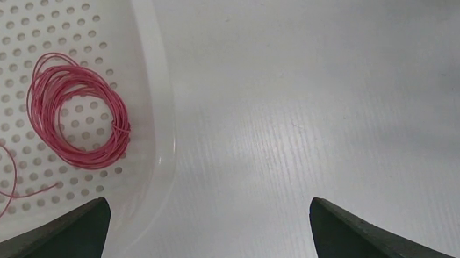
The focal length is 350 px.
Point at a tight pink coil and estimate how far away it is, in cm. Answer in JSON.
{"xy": [56, 82], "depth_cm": 25.9}
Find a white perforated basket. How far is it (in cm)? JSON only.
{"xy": [5, 8], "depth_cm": 26.1}
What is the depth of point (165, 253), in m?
0.274
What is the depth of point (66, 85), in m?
0.259
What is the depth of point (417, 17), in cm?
26.8
